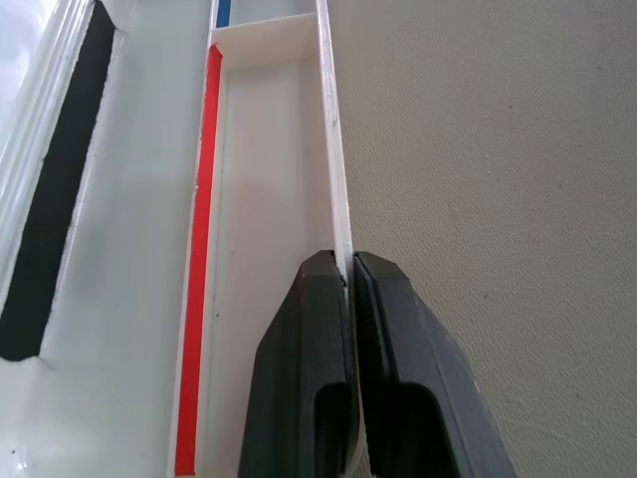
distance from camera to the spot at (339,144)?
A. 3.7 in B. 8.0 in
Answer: A
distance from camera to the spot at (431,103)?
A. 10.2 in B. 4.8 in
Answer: B
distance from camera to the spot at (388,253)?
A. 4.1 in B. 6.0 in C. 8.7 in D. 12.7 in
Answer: A
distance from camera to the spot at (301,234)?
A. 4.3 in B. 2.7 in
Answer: A
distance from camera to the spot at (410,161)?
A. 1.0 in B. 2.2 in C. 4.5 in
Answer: C
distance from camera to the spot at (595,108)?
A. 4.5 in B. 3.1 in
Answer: A
